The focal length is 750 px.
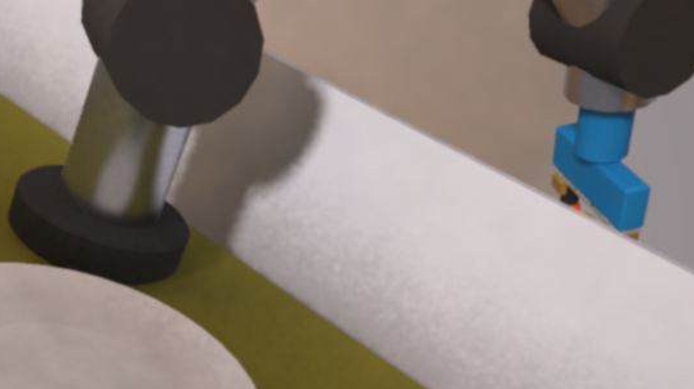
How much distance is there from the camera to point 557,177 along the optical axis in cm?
86.6

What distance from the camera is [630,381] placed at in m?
0.57

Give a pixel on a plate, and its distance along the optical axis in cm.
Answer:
(54, 375), 40.5 cm

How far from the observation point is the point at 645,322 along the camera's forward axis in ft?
1.86

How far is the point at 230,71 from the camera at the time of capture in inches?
20.43

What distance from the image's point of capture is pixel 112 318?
0.48 m

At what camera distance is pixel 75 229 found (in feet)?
1.69

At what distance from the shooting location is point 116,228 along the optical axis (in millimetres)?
544

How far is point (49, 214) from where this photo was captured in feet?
1.70

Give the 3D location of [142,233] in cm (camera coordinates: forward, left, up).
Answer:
(55.5, 15.4, -2.9)

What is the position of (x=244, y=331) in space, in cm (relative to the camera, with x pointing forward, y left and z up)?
(55.9, 7.7, -10.3)
